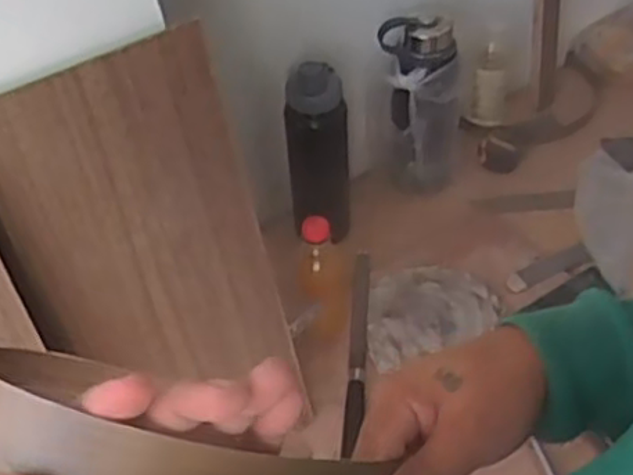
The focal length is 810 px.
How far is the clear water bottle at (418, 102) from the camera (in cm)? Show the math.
Opposite edges: (414, 15), (434, 190)
Real size ≈ 23.5 cm
Apparent size = sqrt((434 - 414)^2 + (190 - 15)^2) = 176 px
Distance = focal length * real size / apparent size = 810 * 23.5 / 176 = 108.2 cm
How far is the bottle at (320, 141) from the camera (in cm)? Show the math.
Opposite edges: (328, 63), (333, 241)
Real size ≈ 22.6 cm
Apparent size = sqrt((333 - 328)^2 + (241 - 63)^2) = 178 px
Distance = focal length * real size / apparent size = 810 * 22.6 / 178 = 102.8 cm
